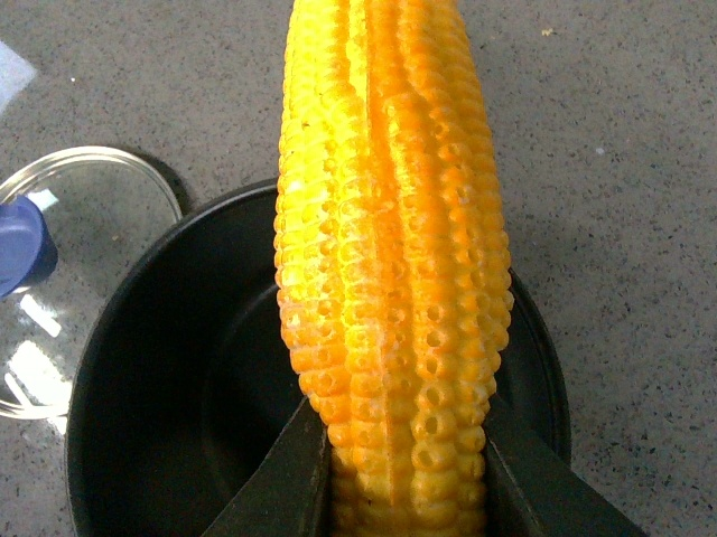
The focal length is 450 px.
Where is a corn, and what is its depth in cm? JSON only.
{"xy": [392, 258], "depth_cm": 7.3}
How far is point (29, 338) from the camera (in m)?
0.25
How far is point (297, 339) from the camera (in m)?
0.08
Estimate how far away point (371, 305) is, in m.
0.07
